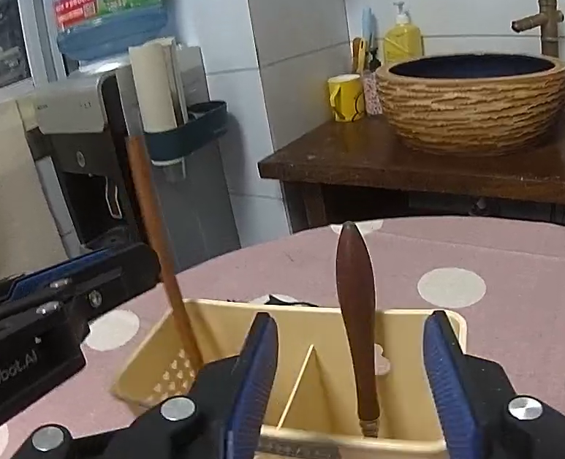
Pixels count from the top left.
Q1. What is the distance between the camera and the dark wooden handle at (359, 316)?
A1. Estimated at 0.179 metres.

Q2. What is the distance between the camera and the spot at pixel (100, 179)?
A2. Estimated at 0.962 metres.

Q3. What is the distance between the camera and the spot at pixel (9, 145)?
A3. Estimated at 0.919 metres.

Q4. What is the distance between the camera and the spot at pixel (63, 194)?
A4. Estimated at 1.025 metres.

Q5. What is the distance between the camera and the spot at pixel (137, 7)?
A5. Estimated at 0.812 metres.

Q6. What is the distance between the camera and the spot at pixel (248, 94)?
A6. Estimated at 0.930 metres.

